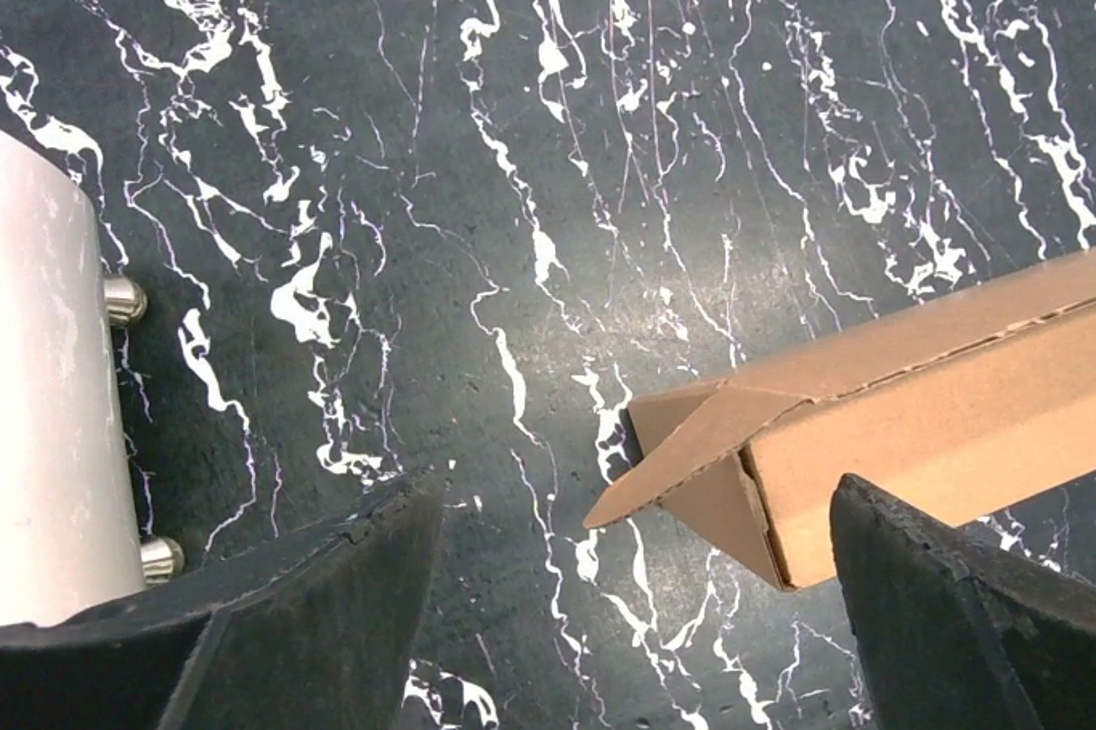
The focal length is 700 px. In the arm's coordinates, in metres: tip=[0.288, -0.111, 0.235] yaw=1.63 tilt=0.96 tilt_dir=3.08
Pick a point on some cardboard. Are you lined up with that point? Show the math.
Cardboard: pixel (986, 393)
Where the gripper would land, going straight down: (571, 456)
Gap right in the picture: about 0.109 m
Gap up in the picture: about 0.021 m
Picture right, in the arm's axes = (cos(yaw), sin(yaw)) = (cos(1.63), sin(1.63)) = (-0.059, 0.998)
Picture up, in the arm's axes = (-sin(yaw), cos(yaw)) = (-0.998, -0.059)
Move = gap right * picture right + gap up * picture up = 0.109 * (-0.059, 0.998) + 0.021 * (-0.998, -0.059) = (-0.027, 0.108) m
Target = tip + move = (0.288, -0.111) + (-0.027, 0.108) = (0.261, -0.003) m
Distance to move = sqrt((-0.027)^2 + 0.108^2) = 0.111 m
Lined up (within 0.02 m)? 0.111 >= 0.02, so no
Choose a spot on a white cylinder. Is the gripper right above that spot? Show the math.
White cylinder: pixel (60, 565)
Where the gripper would land, going straight down: (571, 456)
Gap right in the picture: about -0.163 m
Gap up in the picture: about -0.030 m
Picture right, in the arm's axes = (cos(yaw), sin(yaw)) = (cos(1.63), sin(1.63)) = (-0.059, 0.998)
Picture up, in the arm's axes = (-sin(yaw), cos(yaw)) = (-0.998, -0.059)
Move = gap right * picture right + gap up * picture up = -0.163 * (-0.059, 0.998) + (-0.030) * (-0.998, -0.059) = (0.040, -0.161) m
Target = tip + move = (0.288, -0.111) + (0.040, -0.161) = (0.328, -0.272) m
Distance to move = sqrt(0.040^2 + (-0.161)^2) = 0.166 m
Lined up (within 0.02 m)? 0.166 >= 0.02, so no
